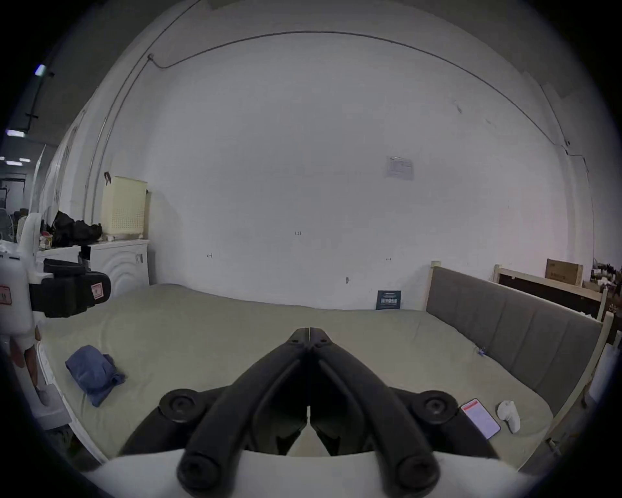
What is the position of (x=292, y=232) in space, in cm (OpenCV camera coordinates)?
(-11.8, -10.5, 117.4)

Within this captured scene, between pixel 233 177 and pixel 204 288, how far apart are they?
2.758 ft

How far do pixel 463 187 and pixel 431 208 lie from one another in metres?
0.41

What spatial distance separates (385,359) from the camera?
1.950ft

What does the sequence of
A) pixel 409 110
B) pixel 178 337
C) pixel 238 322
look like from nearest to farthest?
pixel 178 337 → pixel 238 322 → pixel 409 110

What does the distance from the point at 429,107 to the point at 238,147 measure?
1.62m

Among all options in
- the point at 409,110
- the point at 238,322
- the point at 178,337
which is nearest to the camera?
the point at 178,337

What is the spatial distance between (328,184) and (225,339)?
41.03 inches

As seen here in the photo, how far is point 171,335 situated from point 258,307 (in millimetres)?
558

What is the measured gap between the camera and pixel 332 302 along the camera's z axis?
1196 millimetres

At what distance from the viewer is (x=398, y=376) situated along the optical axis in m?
0.49

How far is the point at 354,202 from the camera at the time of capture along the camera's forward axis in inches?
45.19

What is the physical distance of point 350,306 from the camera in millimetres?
1194

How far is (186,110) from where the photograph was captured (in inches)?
43.89

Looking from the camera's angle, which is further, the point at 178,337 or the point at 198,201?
the point at 198,201

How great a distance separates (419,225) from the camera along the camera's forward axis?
1.14 metres

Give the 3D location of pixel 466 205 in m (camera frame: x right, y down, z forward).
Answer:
(1.252, -0.356, 1.110)

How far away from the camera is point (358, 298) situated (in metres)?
1.19

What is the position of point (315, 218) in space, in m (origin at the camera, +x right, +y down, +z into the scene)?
(0.025, -0.198, 1.163)

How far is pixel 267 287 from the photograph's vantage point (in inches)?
47.32

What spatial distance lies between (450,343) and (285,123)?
1632mm

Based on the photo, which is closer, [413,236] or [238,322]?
[238,322]
